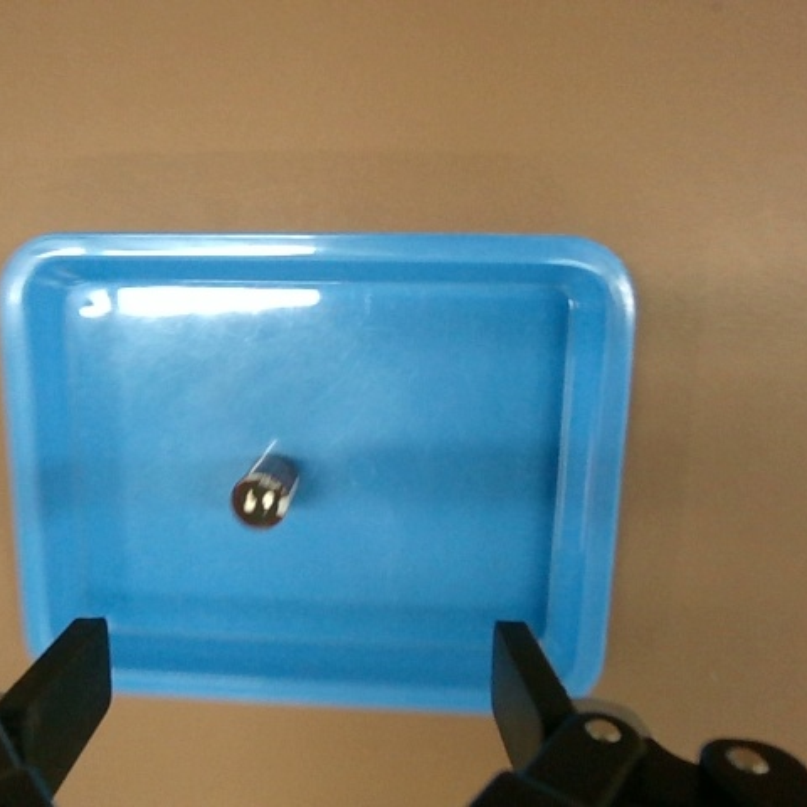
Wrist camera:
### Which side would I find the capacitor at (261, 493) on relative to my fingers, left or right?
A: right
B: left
B

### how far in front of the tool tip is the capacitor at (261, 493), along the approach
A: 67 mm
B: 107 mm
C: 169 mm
C

